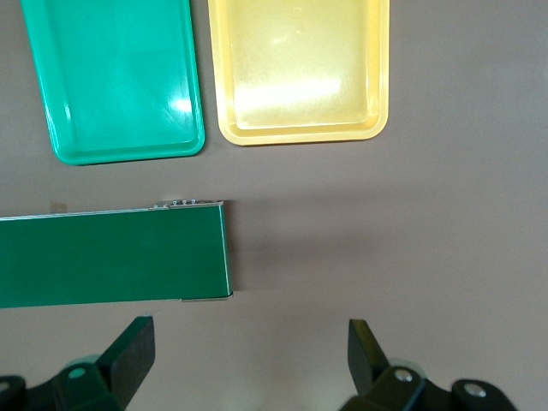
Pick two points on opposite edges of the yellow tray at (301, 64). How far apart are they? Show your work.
Physical span ≈ 26.6 cm
Opposite edges: (215, 72), (388, 72)
Span in pixels = 388 - 215 = 173 px
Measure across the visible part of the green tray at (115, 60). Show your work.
Physical span ≈ 25.1 cm
Opposite edges: (39, 83), (196, 69)
Span in pixels = √((196 - 39)² + (83 - 69)²) = 158 px
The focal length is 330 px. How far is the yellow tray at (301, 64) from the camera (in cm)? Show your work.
Depth = focal length · physical span / span in pixels = 330 · 26.6 / 173 = 50.7 cm
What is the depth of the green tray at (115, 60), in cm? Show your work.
Depth = focal length · physical span / span in pixels = 330 · 25.1 / 158 = 52.4 cm
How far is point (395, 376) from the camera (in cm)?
10.4
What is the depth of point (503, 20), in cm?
50.6
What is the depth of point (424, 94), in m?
0.531
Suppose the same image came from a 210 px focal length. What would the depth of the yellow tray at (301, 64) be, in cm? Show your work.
Depth = focal length · physical span / span in pixels = 210 · 26.6 / 173 = 32.3 cm
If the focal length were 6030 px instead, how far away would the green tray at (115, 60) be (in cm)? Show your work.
Depth = focal length · physical span / span in pixels = 6030 · 25.1 / 158 = 957.9 cm
